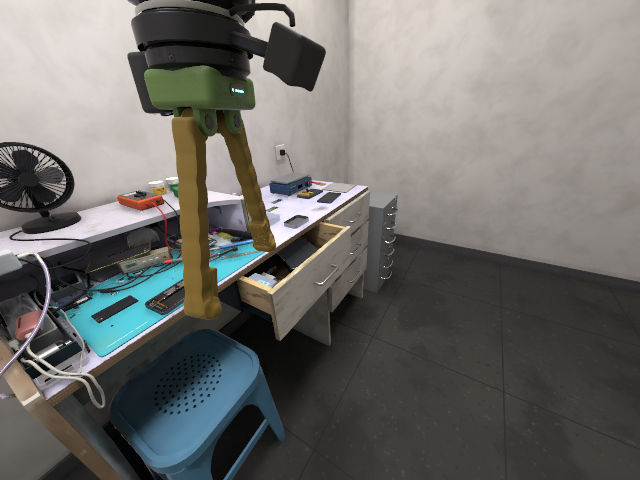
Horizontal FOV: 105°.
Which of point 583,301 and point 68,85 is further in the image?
point 583,301

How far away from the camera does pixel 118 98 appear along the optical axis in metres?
0.791

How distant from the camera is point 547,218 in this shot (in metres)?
1.659

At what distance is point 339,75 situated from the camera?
1842 millimetres

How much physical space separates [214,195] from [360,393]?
1031mm

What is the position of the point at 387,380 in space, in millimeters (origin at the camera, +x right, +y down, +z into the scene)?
(315, 655, 1143)

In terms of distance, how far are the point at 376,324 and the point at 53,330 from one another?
1.332m

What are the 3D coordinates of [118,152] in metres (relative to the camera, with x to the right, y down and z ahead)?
(-0.674, -0.293, 0.820)

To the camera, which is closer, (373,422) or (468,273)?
(373,422)

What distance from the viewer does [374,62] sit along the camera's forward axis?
1815mm

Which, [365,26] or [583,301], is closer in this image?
[583,301]

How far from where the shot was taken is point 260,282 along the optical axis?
2.296 ft

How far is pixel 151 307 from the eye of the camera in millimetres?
526

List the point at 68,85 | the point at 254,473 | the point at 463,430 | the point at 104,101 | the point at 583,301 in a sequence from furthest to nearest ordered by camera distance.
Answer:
the point at 583,301, the point at 463,430, the point at 254,473, the point at 104,101, the point at 68,85

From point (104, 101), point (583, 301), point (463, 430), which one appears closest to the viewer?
point (104, 101)

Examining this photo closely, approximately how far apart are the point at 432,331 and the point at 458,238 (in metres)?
0.973

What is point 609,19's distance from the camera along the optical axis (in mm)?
1209

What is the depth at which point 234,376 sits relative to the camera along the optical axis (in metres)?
0.724

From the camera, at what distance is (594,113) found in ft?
4.460

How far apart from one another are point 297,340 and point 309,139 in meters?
1.298

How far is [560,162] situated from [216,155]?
6.558 ft

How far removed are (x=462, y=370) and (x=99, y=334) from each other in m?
1.378

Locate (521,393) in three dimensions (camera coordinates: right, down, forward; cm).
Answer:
(87.5, 66.6, 106.4)
